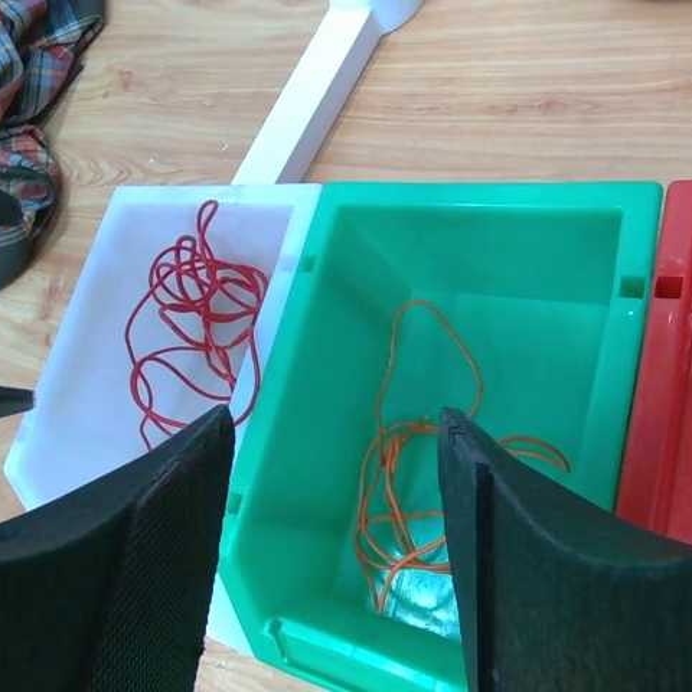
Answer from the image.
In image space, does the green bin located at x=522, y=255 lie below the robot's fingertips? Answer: no
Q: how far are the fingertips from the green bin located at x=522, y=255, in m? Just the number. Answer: 0.116
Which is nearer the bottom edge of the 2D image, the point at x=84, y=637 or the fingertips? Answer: the point at x=84, y=637
